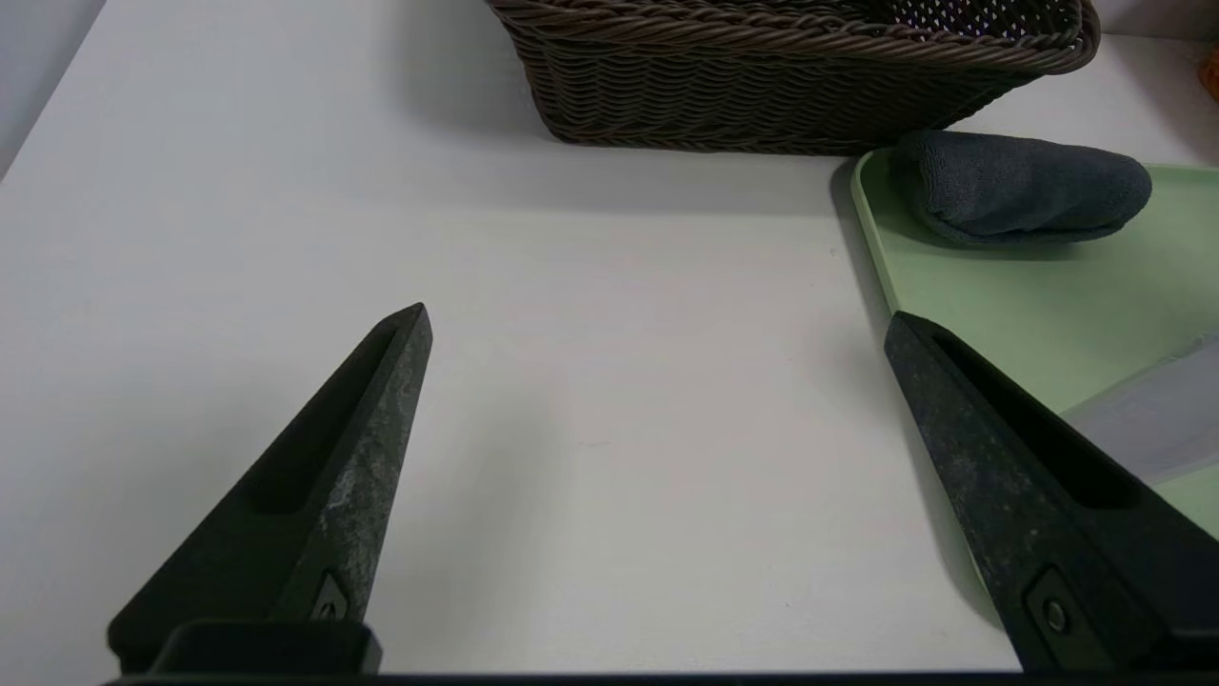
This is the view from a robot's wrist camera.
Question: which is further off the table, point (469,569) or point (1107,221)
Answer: point (1107,221)

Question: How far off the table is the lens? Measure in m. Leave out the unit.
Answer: 0.242

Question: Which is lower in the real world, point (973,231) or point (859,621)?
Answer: point (859,621)

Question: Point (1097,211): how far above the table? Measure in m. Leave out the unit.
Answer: 0.036

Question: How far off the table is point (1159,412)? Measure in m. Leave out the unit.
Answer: 0.079

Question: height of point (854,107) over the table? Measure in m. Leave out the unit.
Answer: 0.047

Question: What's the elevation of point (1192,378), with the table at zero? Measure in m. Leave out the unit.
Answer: 0.094

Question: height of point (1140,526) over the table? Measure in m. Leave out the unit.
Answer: 0.177

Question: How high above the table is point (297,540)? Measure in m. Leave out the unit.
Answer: 0.167

